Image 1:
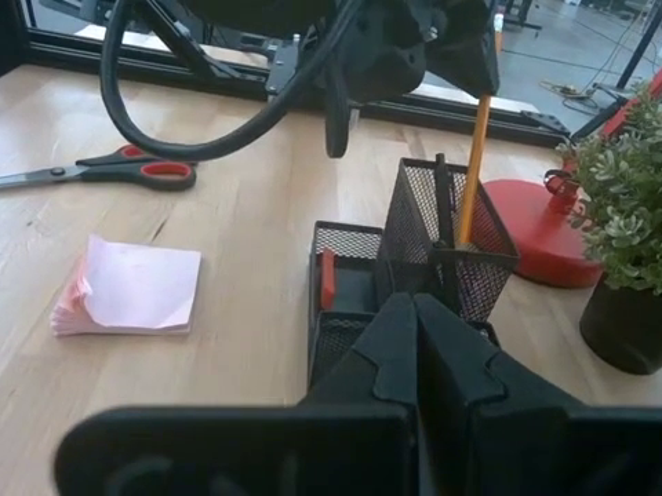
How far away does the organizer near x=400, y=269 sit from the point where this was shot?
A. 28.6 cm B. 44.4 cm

A

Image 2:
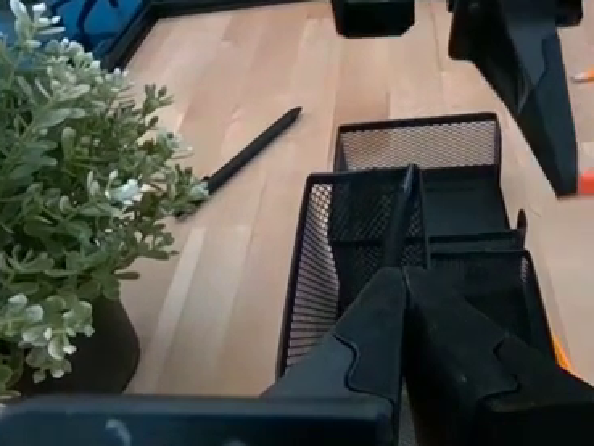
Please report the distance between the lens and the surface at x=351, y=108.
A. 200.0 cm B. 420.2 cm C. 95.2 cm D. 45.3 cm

D

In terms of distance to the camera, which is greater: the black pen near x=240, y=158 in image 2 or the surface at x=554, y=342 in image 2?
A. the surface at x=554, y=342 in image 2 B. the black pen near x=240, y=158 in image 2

B

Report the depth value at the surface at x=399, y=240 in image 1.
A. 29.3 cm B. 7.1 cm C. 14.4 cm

A

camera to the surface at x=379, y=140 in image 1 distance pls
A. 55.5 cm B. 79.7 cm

A

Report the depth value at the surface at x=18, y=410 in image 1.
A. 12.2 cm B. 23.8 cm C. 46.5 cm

B

